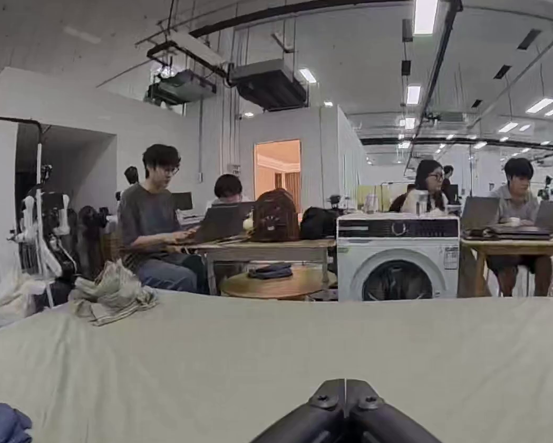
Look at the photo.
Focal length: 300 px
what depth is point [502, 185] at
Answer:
About 1.838 meters.
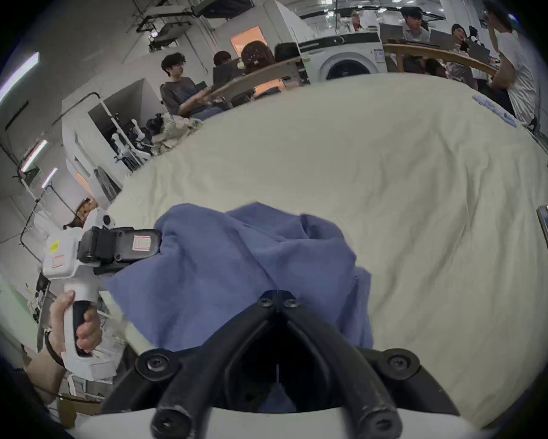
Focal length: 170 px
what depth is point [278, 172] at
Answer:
About 0.253 meters.
